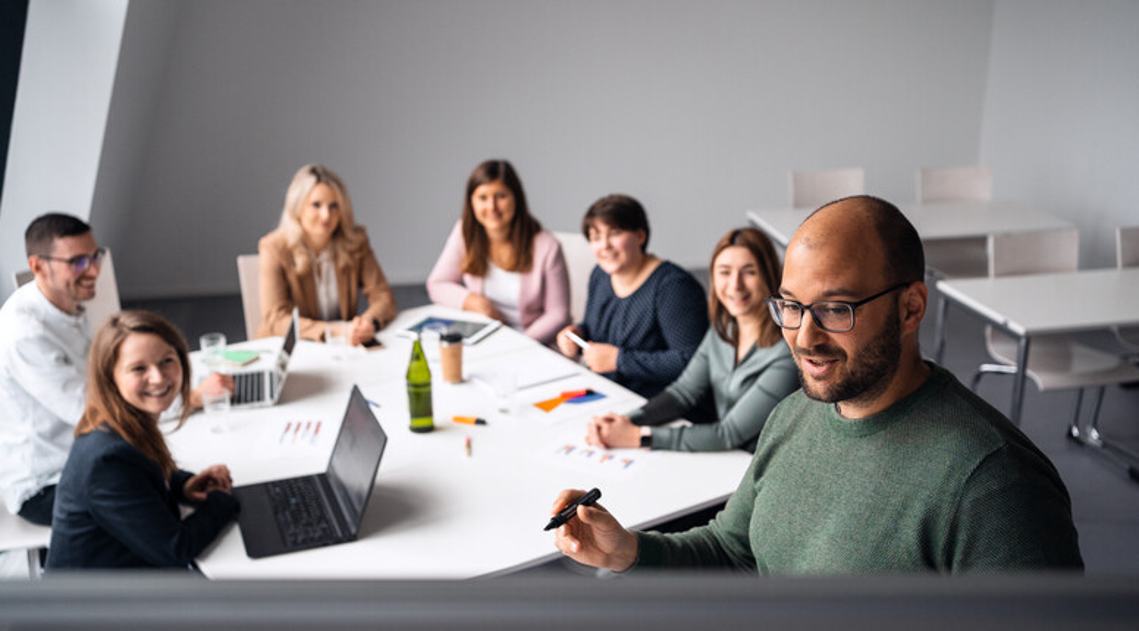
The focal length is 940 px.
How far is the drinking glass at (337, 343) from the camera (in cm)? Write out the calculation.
Opposite edges: (340, 321), (340, 360)
Real size ≈ 15.2 cm
Size in the image = 360 - 321 = 39 px
Distance = focal length · real size / size in the image = 940 · 15.2 / 39 = 366.4 cm
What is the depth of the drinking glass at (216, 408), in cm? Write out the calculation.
Opposite edges: (219, 389), (220, 433)
Real size ≈ 14.2 cm
Size in the image = √((220 - 219)² + (433 - 389)²) = 44 px
Distance = focal length · real size / size in the image = 940 · 14.2 / 44 = 303.4 cm
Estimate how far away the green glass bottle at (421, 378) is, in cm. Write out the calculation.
Opposite edges: (415, 335), (422, 433)
Real size ≈ 29.8 cm
Size in the image = √((422 - 415)² + (433 - 335)²) = 98 px
Distance = focal length · real size / size in the image = 940 · 29.8 / 98 = 285.8 cm
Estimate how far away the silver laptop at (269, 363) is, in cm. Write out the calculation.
Opposite edges: (295, 311), (233, 406)
Real size ≈ 38.1 cm
Size in the image = √((295 - 233)² + (406 - 311)²) = 113 px
Distance = focal length · real size / size in the image = 940 · 38.1 / 113 = 316.9 cm
